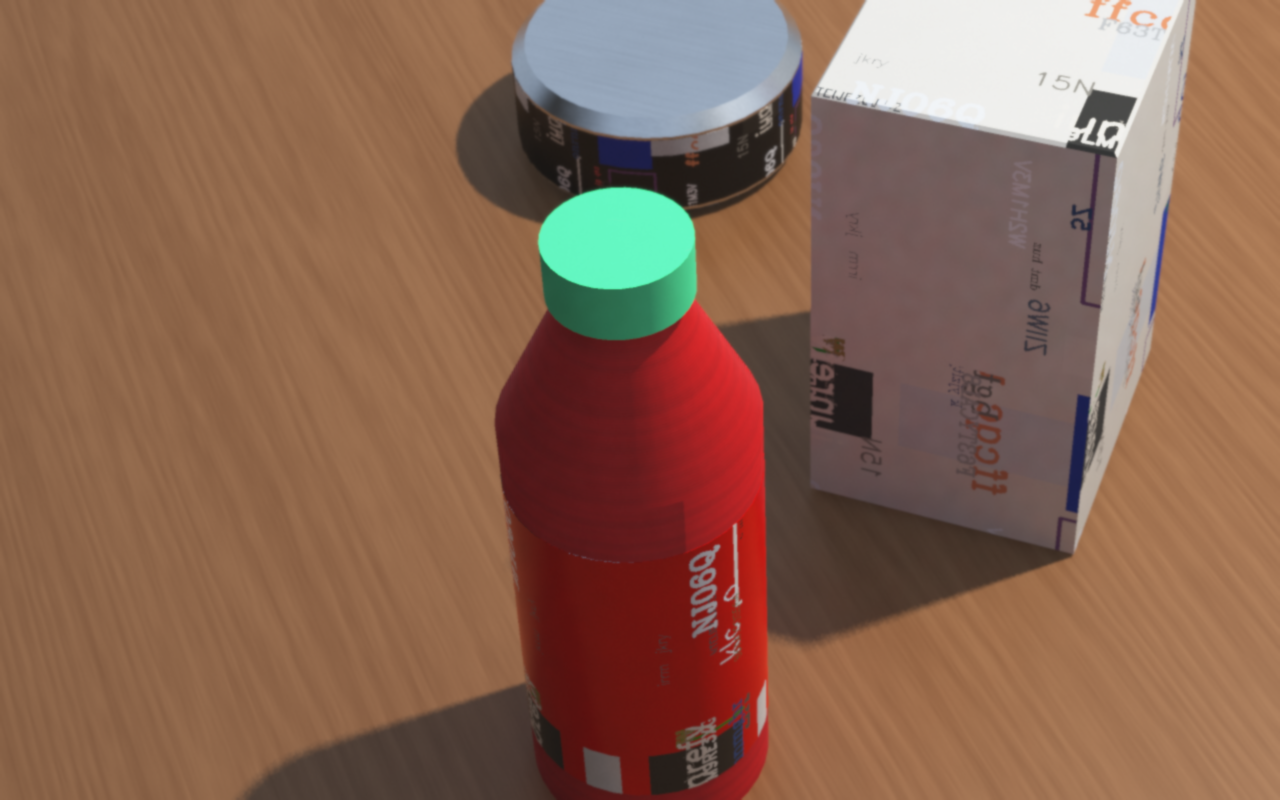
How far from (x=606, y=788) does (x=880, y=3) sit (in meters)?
0.190

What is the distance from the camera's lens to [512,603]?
2.023ft

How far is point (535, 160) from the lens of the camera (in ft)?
2.395

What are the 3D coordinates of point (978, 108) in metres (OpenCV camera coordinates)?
(0.074, -0.064, 0.545)

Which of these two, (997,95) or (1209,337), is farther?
(1209,337)

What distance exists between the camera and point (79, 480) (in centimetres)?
65.5

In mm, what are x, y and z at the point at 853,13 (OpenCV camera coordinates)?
(68, -122, 789)

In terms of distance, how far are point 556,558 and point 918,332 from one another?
126 millimetres

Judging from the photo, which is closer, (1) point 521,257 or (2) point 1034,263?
(2) point 1034,263

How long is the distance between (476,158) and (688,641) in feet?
0.861

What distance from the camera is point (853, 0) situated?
79.4 cm

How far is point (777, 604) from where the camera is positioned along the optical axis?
24.11 inches

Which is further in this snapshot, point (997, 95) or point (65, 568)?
point (65, 568)

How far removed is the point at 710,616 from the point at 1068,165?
0.125m

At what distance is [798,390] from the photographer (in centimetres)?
66.6

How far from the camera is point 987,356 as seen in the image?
1.919 ft

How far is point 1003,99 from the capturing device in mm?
547
